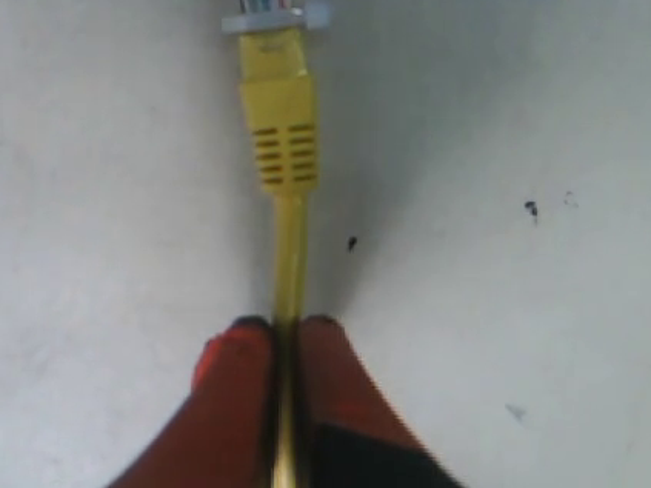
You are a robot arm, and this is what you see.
**Question:** Find the depth of point (159, 385). Give it in inches. Format: JSON
**Answer:** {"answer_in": 5.4}

**Question:** Is the distance from the camera to point (628, 117) smaller than the distance from the camera to point (342, 485)? Format: JSON
**Answer:** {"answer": false}

**Question:** For this image, determine the depth of point (383, 100). Give it in inches. Format: JSON
**Answer:** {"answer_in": 5.1}

**Question:** Could you estimate how far point (223, 407) is from the camera in inches? Format: JSON
**Answer:** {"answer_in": 3.5}

